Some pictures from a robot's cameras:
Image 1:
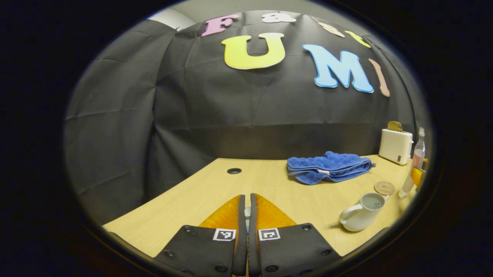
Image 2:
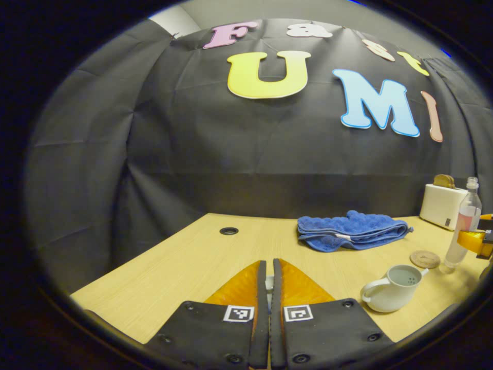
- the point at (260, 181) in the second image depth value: 55.9 cm
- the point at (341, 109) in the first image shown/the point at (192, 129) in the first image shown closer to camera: the point at (341, 109) in the first image shown
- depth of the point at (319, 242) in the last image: 35.1 cm
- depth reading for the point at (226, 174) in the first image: 44.3 cm
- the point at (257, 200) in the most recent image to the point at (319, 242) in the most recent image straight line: 28.6 cm
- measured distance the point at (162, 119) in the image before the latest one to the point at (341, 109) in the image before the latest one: 92.0 cm
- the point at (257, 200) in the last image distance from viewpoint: 58.2 cm
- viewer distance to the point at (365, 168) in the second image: 45.8 cm
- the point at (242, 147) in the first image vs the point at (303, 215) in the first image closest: the point at (303, 215) in the first image
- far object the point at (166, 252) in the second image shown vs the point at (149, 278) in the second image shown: the point at (166, 252) in the second image shown
